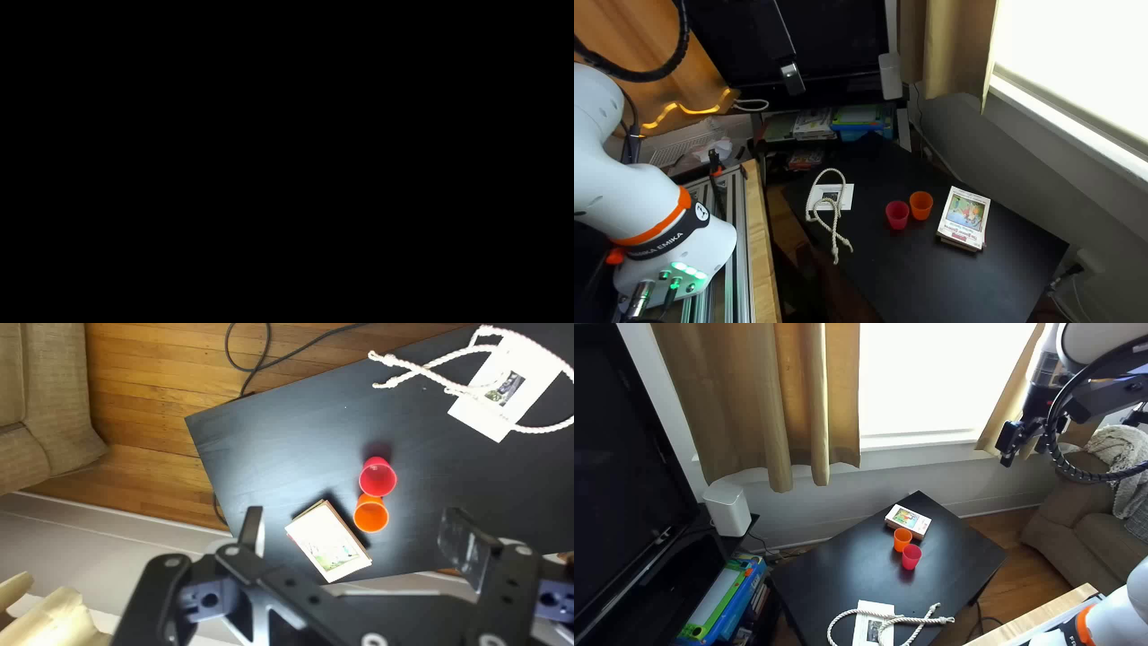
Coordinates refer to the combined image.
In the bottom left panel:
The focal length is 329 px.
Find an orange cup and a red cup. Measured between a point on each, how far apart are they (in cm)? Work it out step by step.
Orange cup: pixel (371, 516), depth ≈ 76.9 cm
Red cup: pixel (378, 477), depth ≈ 77.2 cm
Gap in the image plane ≈ 9.2 cm
Depth gap = 77.2 - 76.9 = 0.3 cm
Distance = √(gap in the image plane² + depth gap²) = √(9.2² + 0.3²) = 9.2 cm
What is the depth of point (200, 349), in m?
1.28
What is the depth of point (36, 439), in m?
1.09
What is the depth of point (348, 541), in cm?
80.5
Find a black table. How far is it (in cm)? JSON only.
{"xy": [269, 457], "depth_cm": 81.7}
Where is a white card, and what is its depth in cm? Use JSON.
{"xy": [536, 383], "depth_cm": 63.9}
